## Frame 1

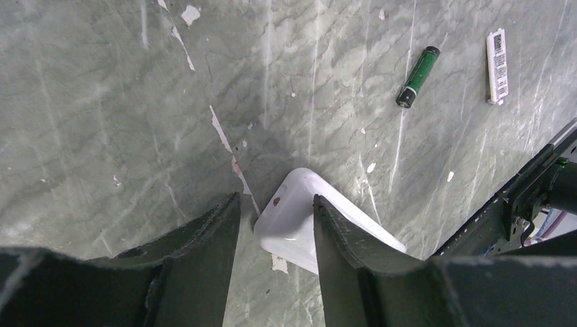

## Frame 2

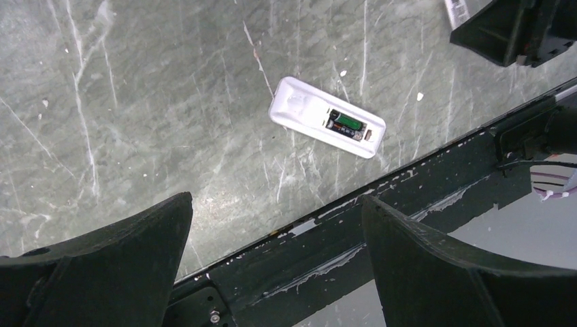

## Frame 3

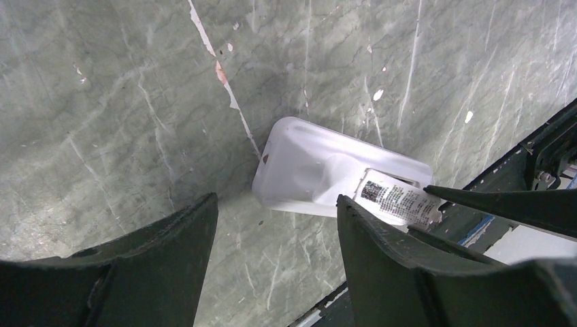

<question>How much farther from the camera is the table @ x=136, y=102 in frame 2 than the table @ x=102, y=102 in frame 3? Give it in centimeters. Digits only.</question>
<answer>16.1</answer>
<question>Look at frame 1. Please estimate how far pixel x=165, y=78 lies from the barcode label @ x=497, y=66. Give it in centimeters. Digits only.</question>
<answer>26.2</answer>
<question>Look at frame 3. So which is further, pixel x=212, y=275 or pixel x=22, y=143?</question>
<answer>pixel x=212, y=275</answer>
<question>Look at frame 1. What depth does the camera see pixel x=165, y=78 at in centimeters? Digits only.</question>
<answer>12.0</answer>
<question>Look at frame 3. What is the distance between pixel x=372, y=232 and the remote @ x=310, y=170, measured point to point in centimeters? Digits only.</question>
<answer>6.1</answer>
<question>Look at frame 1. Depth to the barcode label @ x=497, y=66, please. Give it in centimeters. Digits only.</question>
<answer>24.3</answer>
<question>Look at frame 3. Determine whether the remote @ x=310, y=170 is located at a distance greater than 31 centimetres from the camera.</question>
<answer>nope</answer>
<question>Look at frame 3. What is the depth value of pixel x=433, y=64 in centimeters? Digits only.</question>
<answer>19.5</answer>
